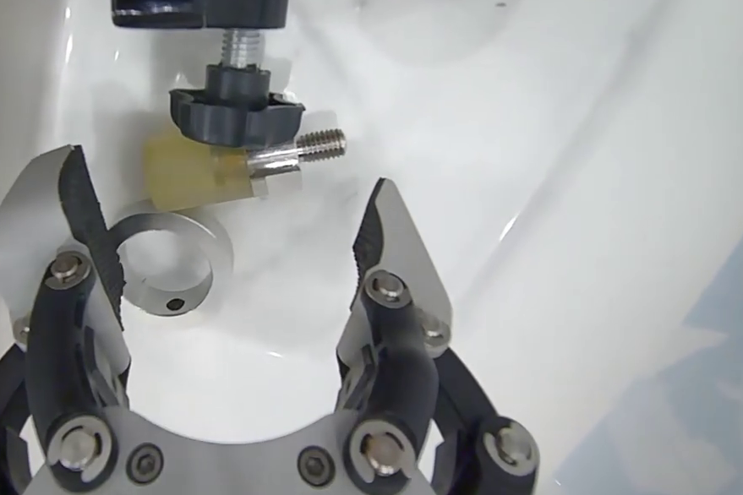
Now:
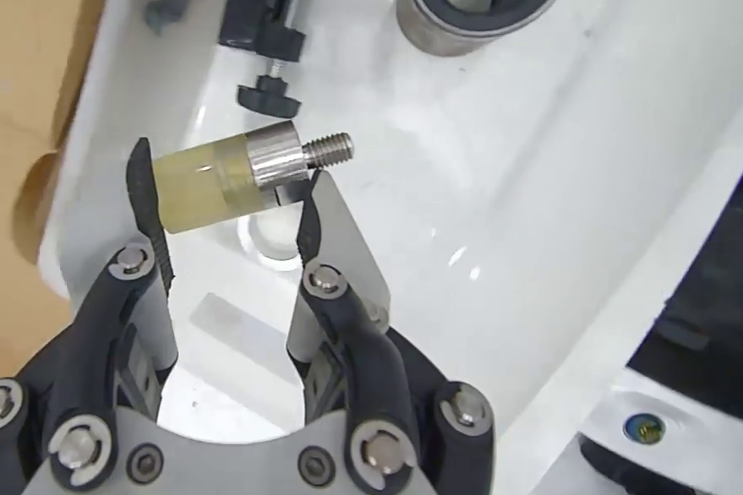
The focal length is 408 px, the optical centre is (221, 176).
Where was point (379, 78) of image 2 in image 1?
[368, 11]
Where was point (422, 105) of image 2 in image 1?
[435, 57]
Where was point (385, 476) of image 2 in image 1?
on the gripper
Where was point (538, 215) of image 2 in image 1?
[577, 202]
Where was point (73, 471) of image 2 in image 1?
on the gripper
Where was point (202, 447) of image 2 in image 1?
on the gripper
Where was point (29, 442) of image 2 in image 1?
on the gripper
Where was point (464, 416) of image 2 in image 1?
on the gripper
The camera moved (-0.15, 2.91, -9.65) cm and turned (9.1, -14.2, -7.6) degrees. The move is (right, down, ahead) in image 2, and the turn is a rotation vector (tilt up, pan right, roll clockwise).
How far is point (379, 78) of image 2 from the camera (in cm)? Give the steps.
Same point in image 1: (368, 11)
Lens distortion: small
Corrected for the turn = (368, 11) rotated by (-9.1, 14.2, 7.6) degrees = (504, 95)
Parallax in x = 504 - 379 = 125 px
Pixels from centre = 504 - 221 = 283 px
Depth = (focal length * move right - pixels from centre * move ahead) / parallax = (408 * (-0.15) - 283 * (-9.65)) / 125 = (-61.2 - (-2730.95)) / 125 = 2669.75 / 125 = 21.4 cm
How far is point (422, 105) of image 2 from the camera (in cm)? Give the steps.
Same point in image 1: (435, 57)
Lens distortion: small
Corrected for the turn = (435, 57) rotated by (-9.1, 14.2, 7.6) degrees = (589, 150)
Parallax in x = 589 - 422 = 167 px
Pixels from centre = 589 - 221 = 368 px
Depth = (focal length * move right - pixels from centre * move ahead) / parallax = (408 * (-0.15) - 368 * (-9.65)) / 167 = (-61.2 - (-3551.2)) / 167 = 3490 / 167 = 20.9 cm
